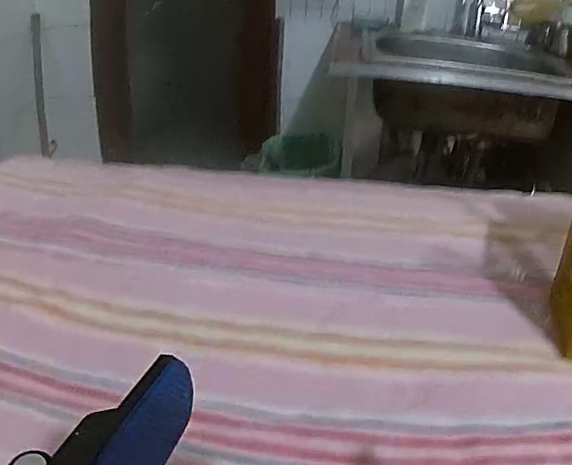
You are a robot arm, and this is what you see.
Operator: Say the depth of the surface at (x=222, y=178). Answer in a sentence.
Robot: The depth is 18.9 in.
Operator: How far does the surface at (x=217, y=119) lie from the point of view of this shot? Answer in a sentence.
Robot: That's 66.1 in.
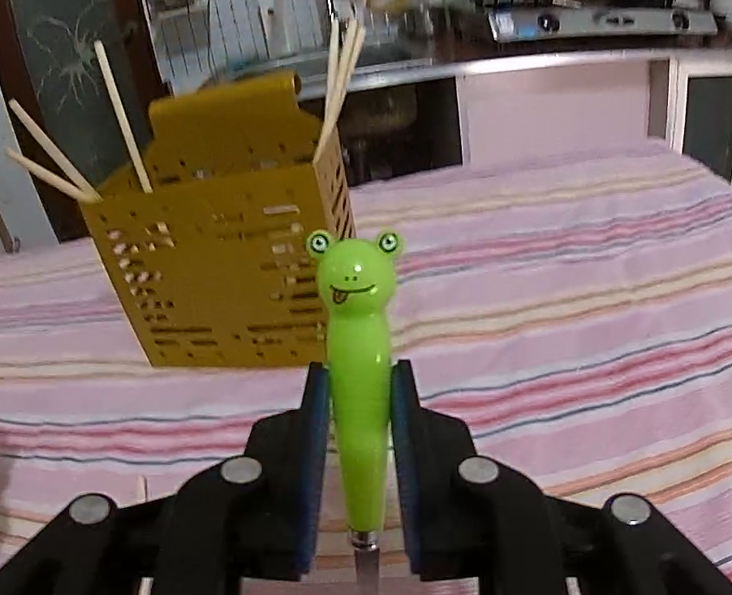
Operator: Say the depth of the surface at (x=6, y=244). Answer in a sentence.
Robot: The depth is 63.7 in.
Operator: How far does the surface at (x=226, y=211) lie from the point of view of this shot? Answer in a sentence.
Robot: That's 9.9 in.
